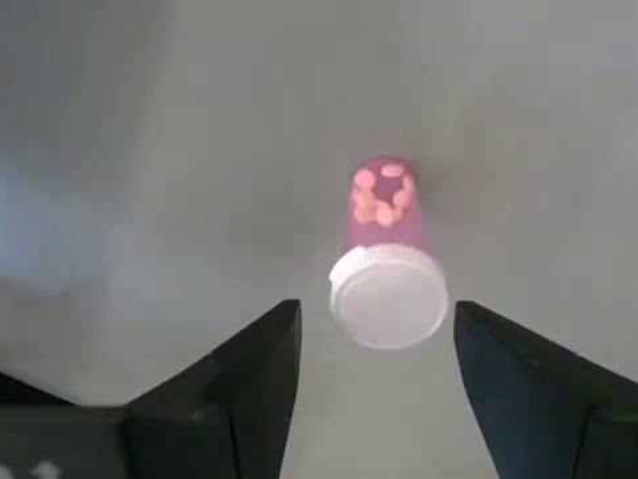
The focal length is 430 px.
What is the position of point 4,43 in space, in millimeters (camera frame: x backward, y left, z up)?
(-134, 94, 59)

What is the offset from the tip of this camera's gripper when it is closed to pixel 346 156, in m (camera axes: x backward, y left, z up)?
(-0.032, 0.006, 0.047)

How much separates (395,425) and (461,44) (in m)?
0.18

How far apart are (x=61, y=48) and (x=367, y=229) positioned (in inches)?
4.22

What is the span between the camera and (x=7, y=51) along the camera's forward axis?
0.14 metres

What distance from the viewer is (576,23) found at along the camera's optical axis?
0.369 ft

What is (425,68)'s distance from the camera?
0.405 feet

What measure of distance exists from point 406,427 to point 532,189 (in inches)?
5.50

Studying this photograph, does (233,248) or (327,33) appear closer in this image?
(327,33)

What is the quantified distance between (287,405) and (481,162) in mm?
96

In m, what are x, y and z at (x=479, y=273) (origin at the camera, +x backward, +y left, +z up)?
(-0.160, -0.061, -0.013)

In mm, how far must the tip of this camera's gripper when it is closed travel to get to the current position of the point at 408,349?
86

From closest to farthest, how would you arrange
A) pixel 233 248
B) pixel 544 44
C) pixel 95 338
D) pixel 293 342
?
pixel 293 342 < pixel 544 44 < pixel 233 248 < pixel 95 338

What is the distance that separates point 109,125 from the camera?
0.14 meters

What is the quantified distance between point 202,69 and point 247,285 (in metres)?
0.08

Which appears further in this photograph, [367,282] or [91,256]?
[91,256]

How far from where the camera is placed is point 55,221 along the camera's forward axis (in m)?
0.17

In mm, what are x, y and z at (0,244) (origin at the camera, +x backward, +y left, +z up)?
(-178, 128, -2)

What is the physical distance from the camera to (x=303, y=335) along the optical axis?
188 mm

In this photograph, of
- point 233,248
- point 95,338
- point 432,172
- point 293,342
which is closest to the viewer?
point 293,342

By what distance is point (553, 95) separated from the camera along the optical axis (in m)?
0.12

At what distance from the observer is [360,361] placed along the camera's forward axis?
0.19m

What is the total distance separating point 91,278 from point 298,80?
12.2 cm

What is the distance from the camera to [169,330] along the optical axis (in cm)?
19.6

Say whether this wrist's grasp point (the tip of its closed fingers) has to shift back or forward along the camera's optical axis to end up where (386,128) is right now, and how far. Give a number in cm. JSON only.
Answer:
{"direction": "forward", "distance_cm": 2.6}

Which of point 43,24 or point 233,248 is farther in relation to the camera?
point 233,248

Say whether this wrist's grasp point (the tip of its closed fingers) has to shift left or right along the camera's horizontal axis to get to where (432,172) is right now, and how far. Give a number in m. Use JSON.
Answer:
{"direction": "right", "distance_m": 0.022}
